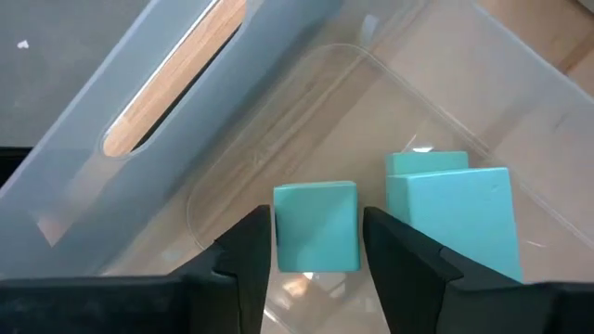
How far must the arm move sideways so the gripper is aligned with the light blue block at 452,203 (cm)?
3.4cm to the right
